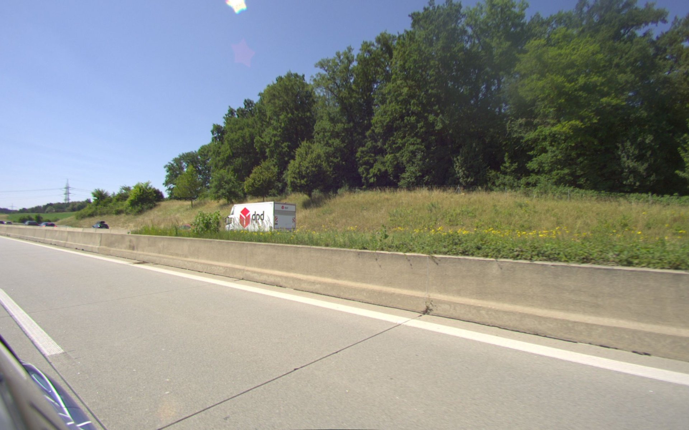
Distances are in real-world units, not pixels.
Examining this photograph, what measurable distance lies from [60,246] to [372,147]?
45.9 m

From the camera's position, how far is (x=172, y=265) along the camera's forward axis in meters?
11.4

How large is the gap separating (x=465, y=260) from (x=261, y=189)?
5583 centimetres

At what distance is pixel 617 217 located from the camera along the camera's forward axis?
25286 mm

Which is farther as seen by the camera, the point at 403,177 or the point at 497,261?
the point at 403,177

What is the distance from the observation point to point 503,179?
144 ft

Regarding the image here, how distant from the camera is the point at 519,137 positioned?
46.0 metres

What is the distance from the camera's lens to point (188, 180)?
76.7m

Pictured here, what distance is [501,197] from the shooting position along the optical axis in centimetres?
3459

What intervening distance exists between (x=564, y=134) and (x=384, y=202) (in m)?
20.5

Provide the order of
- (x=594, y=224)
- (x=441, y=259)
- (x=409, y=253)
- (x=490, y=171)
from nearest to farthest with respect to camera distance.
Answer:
(x=441, y=259) → (x=409, y=253) → (x=594, y=224) → (x=490, y=171)

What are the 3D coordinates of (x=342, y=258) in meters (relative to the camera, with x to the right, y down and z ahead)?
(0.07, 0.83, 6.86)

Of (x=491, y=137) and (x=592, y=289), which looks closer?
(x=592, y=289)

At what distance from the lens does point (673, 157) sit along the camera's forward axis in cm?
4189

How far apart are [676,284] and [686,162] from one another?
47.0m

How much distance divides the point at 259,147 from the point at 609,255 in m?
72.7

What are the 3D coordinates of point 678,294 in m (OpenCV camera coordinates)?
(3.57, 0.82, 3.77)

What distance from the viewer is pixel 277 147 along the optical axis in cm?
7223

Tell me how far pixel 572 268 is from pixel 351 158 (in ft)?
193

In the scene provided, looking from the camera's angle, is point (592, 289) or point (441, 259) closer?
point (592, 289)

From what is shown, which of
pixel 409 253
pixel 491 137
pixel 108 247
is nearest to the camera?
pixel 409 253

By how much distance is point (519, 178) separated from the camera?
47186 millimetres

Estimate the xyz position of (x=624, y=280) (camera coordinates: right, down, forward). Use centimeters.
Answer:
(328, 74, 412)
